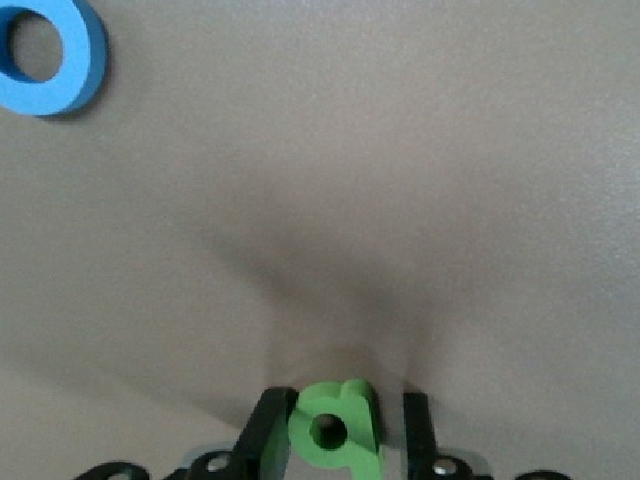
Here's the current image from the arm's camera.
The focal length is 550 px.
* **the spot at column 149, row 45 depth:** 136 mm
* **distance from camera to the spot at column 337, row 275:** 146 mm
* **the spot at column 103, row 232 depth (from camera):** 152 mm
* **the spot at column 284, row 382 to the spot at column 149, row 45 straight line:** 96 mm
